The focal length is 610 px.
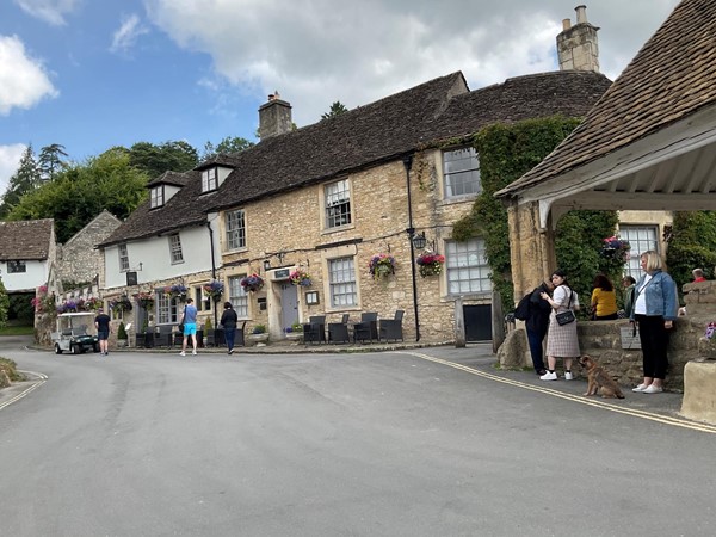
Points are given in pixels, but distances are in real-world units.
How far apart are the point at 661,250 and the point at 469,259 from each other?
554cm

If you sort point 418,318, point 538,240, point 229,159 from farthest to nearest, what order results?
point 229,159 → point 418,318 → point 538,240

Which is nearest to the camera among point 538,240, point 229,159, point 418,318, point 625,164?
point 625,164

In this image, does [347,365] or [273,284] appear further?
[273,284]

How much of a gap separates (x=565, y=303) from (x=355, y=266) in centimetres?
1144

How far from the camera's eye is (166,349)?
2436 cm

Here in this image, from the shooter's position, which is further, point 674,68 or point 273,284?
point 273,284

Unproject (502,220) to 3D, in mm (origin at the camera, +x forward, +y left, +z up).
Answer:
(16891, -4027, 1342)

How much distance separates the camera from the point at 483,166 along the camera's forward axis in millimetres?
17094

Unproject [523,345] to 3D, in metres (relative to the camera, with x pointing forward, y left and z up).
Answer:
(10.70, -2.91, -1.35)

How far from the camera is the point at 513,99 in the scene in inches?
720

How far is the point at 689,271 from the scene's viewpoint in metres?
17.3

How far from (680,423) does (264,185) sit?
1900 centimetres

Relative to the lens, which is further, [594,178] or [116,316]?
[116,316]

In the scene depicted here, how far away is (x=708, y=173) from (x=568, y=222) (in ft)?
18.9

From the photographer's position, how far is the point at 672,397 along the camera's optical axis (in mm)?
7434

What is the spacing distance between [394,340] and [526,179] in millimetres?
9114

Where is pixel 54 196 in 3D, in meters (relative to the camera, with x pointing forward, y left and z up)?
(52.31, 26.12, 6.21)

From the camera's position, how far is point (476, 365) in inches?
449

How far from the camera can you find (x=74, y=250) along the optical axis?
46562 millimetres

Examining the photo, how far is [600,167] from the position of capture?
8562mm

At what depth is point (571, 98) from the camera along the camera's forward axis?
1766 cm

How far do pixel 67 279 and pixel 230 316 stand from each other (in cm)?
3253
